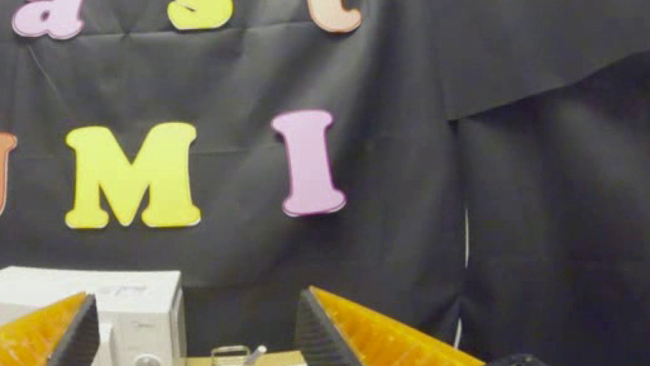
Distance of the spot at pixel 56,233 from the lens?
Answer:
About 87.4 centimetres
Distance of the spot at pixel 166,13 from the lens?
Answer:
About 100.9 centimetres
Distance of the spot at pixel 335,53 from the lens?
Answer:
About 112.5 centimetres
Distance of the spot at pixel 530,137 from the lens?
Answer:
About 91.9 centimetres
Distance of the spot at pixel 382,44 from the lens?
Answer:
About 115.2 centimetres
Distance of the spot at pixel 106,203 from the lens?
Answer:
About 92.6 centimetres
